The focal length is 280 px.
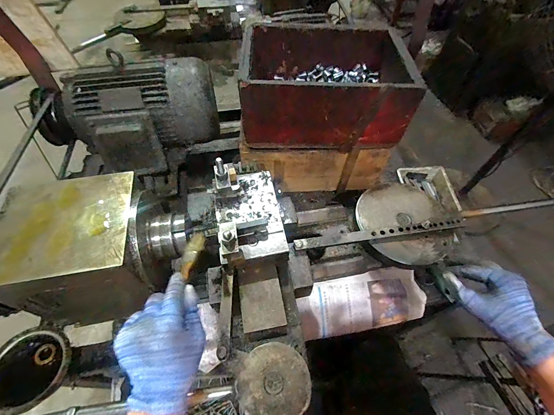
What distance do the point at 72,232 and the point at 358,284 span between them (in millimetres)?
515

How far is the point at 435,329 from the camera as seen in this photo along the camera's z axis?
126.8cm

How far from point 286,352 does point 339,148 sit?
17.04 inches

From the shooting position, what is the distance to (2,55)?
68.3 cm

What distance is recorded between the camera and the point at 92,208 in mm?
385

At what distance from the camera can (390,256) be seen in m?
0.520

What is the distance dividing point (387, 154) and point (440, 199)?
228mm

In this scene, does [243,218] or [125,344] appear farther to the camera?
[243,218]

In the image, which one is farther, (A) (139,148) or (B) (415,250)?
(A) (139,148)

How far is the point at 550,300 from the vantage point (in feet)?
4.805

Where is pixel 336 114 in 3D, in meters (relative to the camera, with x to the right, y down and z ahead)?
(0.118, -0.186, 0.559)

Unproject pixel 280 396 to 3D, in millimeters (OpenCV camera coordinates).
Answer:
(5, 252, 375)

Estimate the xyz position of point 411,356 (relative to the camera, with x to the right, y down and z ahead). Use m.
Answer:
(0.593, 0.656, 1.241)

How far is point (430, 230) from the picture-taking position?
1.777ft

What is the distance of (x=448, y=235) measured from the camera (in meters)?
0.544

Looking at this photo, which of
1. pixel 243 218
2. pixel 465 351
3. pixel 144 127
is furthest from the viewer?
pixel 465 351

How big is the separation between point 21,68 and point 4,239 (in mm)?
616

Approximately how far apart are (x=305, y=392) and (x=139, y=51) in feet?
4.512

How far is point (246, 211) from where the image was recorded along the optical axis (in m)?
0.507

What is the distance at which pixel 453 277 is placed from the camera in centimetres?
38.7

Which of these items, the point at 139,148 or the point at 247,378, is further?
the point at 139,148

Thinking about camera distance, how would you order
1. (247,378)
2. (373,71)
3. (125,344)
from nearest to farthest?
1. (125,344)
2. (247,378)
3. (373,71)

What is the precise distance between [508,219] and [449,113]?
0.922 metres
